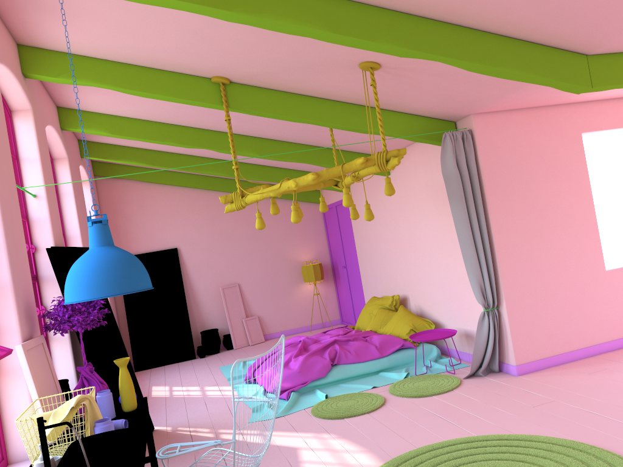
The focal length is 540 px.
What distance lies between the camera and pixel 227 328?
1107 cm

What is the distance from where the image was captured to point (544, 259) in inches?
241

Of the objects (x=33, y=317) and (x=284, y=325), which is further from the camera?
(x=284, y=325)

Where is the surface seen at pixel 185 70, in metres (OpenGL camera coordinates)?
(-1.26, 1.69, -5.40)

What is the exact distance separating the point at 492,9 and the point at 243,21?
5.69 ft

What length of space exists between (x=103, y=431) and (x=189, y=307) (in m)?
7.93

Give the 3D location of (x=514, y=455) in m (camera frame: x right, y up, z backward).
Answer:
(1.47, -1.56, -3.90)

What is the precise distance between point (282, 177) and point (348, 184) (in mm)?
4103

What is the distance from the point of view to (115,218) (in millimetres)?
10610

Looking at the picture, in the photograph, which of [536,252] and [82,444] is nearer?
[82,444]

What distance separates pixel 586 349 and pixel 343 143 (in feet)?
13.2

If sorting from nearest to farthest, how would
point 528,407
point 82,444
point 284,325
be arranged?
point 82,444 → point 528,407 → point 284,325

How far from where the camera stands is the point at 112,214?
10598mm

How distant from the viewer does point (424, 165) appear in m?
7.17

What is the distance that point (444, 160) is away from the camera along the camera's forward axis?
5992mm

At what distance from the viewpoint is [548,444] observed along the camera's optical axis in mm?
3972

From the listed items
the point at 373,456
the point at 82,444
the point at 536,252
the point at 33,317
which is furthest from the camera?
the point at 536,252

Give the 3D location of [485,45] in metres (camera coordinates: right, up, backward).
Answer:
(1.32, 1.47, -4.08)

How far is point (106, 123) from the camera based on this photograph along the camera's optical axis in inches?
281

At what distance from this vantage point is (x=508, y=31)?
4.07 metres

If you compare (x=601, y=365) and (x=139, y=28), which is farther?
(x=601, y=365)

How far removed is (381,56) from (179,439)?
4346mm

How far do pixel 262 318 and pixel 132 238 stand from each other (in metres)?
3.09
